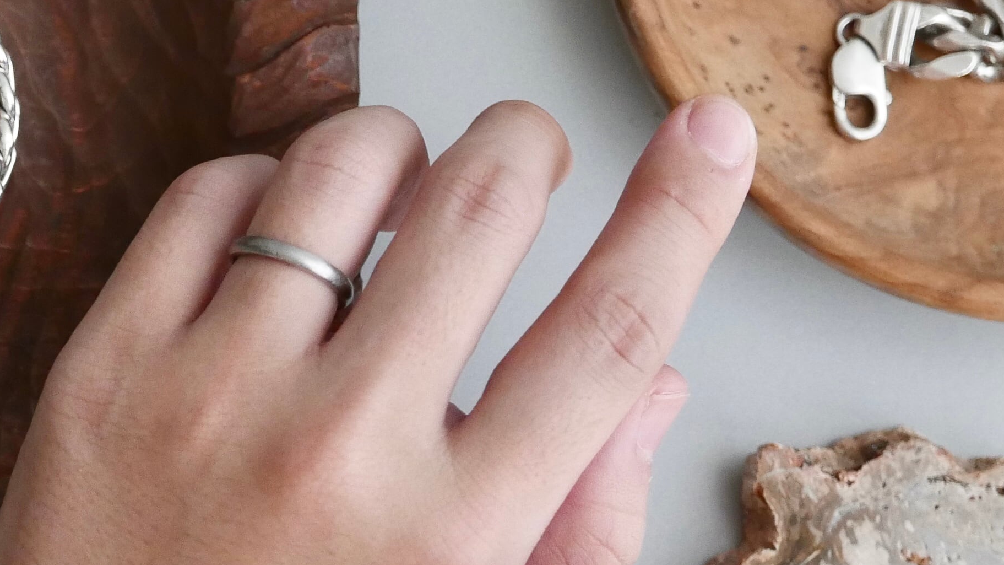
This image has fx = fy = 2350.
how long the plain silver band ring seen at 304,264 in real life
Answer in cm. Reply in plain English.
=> The real-world length of the plain silver band ring seen at 304,264 comes to approximately 2.0 cm.
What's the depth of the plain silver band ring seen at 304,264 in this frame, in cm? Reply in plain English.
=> In camera coordinates, the plain silver band ring seen at 304,264 has a depth of 34.9 cm.
